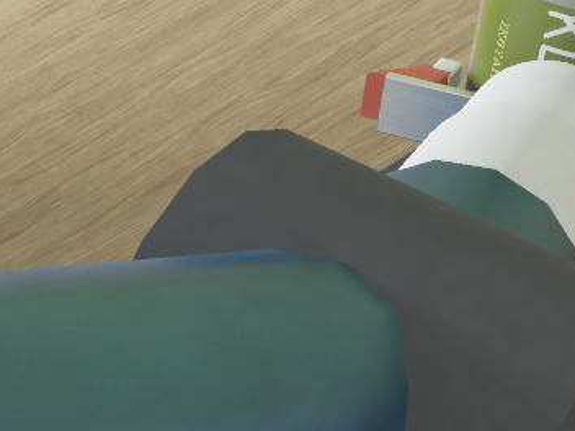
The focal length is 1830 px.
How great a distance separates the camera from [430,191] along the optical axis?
466mm

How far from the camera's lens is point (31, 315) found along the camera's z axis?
1.082 ft

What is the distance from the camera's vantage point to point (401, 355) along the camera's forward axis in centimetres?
39.0

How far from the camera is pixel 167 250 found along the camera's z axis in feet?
1.354

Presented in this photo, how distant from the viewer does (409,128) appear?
2.076 ft

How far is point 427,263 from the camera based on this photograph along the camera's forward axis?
0.404 meters
